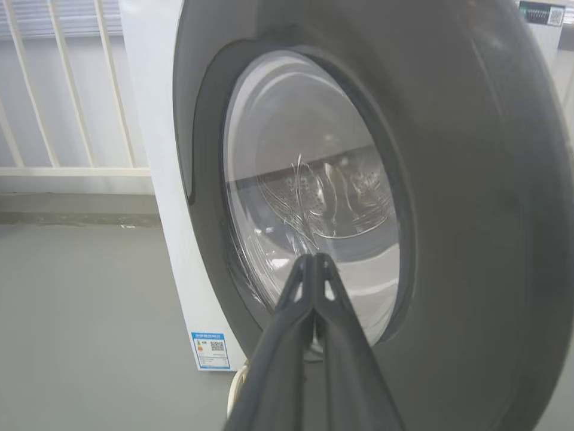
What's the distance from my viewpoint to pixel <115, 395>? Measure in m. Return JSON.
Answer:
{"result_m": 0.660}
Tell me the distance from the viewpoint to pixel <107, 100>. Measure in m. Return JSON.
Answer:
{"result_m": 1.233}
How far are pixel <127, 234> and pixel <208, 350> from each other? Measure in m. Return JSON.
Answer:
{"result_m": 0.913}
